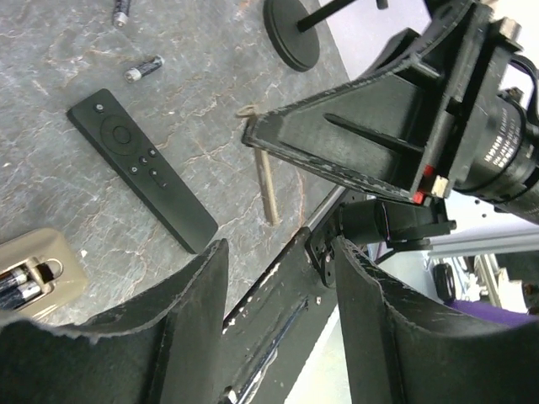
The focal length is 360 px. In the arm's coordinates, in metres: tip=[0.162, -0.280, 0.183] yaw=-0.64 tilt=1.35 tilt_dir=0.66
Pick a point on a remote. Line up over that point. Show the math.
Remote: at (98, 117)
Going straight down, the gripper lands at: (94, 284)
Offset right in the picture: about -0.024 m
Offset up in the picture: about 0.118 m
Picture right, in the arm's axes = (cos(yaw), sin(yaw)) = (cos(-0.64), sin(-0.64)) = (0.802, -0.597)
Picture up, in the arm's axes = (-sin(yaw), cos(yaw)) = (0.597, 0.802)
Move = offset right * picture right + offset up * picture up = -0.024 * (0.802, -0.597) + 0.118 * (0.597, 0.802) = (0.051, 0.109) m
New position = tip + move = (0.162, -0.280) + (0.051, 0.109) = (0.213, -0.171) m
Distance to move = sqrt(0.051^2 + 0.109^2) = 0.120 m
Already lined up (within 0.02 m)? 0.120 >= 0.02, so no
